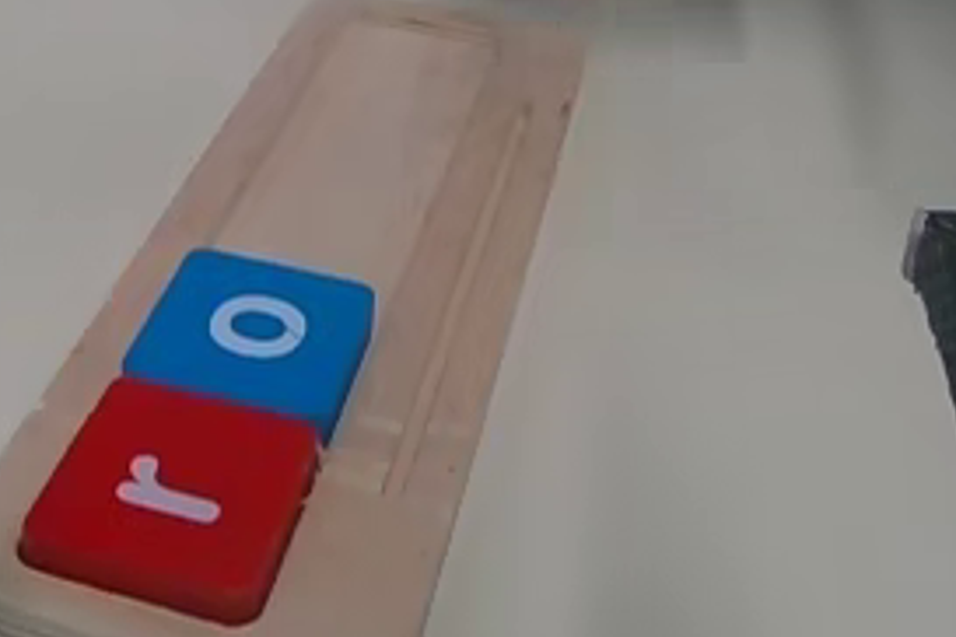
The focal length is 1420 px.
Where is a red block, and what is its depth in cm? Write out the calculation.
Location: (169, 502)
Edges: (62, 465), (291, 530)
Apparent size = √((291 − 62)² + (530 − 465)²) = 238 px
Physical size ≈ 3.2 cm
Distance = focal length × physical size / apparent size = 1420 × 3.2 / 238 = 19.1 cm
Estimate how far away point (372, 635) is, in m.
0.17
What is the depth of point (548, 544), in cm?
19.3
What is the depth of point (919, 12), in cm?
33.9
